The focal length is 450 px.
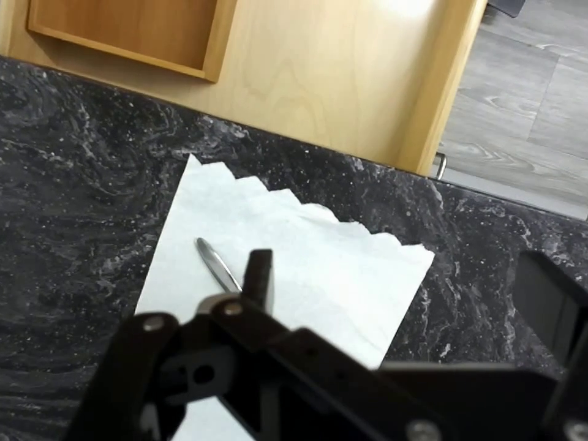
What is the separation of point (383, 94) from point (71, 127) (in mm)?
294

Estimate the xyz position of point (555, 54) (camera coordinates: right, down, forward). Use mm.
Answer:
(674, -429, 1133)

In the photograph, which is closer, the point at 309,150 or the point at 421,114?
the point at 309,150

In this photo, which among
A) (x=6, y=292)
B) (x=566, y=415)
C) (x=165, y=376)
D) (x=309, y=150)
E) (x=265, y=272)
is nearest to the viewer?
(x=566, y=415)

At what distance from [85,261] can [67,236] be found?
0.074ft

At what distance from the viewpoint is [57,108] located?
316 millimetres

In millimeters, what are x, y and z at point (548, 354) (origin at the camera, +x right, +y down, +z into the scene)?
(210, 111, 363)

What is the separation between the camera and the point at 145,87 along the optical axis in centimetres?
46.0

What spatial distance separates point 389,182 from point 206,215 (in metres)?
0.137

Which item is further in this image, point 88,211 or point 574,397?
point 88,211

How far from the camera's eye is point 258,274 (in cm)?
13.7

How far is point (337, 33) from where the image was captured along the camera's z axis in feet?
1.476

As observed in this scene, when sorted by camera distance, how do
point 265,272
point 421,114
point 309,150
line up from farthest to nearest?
point 421,114, point 309,150, point 265,272

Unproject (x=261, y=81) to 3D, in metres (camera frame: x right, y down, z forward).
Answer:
(-0.033, -0.142, 0.459)

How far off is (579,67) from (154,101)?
121.7cm

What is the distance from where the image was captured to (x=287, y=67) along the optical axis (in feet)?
1.500

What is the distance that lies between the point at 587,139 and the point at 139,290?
1.265 m

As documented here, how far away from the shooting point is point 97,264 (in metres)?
0.342

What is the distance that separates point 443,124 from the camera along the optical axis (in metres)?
0.394

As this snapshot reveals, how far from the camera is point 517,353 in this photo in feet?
1.189

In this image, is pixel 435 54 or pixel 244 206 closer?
pixel 244 206

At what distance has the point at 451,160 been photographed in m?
1.197

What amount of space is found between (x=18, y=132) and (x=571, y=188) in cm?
131.0
